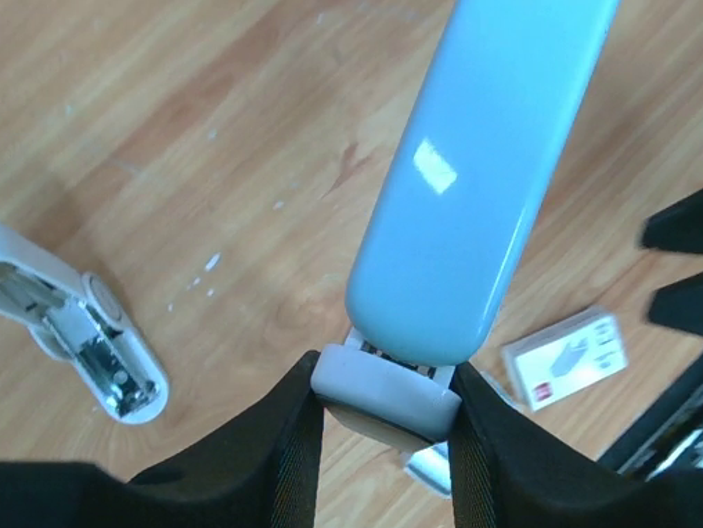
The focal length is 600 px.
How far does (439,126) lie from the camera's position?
106mm

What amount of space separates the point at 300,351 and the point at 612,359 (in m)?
0.152

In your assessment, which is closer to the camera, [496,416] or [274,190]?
[496,416]

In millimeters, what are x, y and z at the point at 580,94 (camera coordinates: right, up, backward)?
(41, 30, -105)

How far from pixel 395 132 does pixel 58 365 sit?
0.177 m

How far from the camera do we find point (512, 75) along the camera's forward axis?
10.5 centimetres

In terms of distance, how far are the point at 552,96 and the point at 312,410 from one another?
7.3 cm

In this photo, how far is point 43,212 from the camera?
252 mm

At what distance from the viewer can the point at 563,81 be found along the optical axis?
0.340 ft

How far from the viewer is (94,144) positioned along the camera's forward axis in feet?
0.830

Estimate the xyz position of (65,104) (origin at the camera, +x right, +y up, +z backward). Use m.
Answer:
(-0.115, 0.064, -0.250)

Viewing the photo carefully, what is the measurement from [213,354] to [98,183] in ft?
0.283

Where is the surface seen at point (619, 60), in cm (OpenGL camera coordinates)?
(13.2, 10.0, -28.9)

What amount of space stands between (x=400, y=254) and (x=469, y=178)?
18 mm

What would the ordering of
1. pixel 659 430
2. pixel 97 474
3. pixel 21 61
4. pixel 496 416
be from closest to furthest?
pixel 97 474 → pixel 496 416 → pixel 21 61 → pixel 659 430

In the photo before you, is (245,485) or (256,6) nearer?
(245,485)

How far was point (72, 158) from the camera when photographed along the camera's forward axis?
25.2cm

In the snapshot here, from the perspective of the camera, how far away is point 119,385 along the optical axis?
0.813ft

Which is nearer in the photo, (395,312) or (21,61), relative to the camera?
(395,312)

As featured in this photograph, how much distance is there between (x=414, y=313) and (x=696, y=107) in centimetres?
27.1

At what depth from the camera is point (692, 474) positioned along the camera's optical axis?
3.4cm

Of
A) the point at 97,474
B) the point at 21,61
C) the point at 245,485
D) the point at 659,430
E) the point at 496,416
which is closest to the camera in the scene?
the point at 97,474

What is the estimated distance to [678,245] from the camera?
208 mm
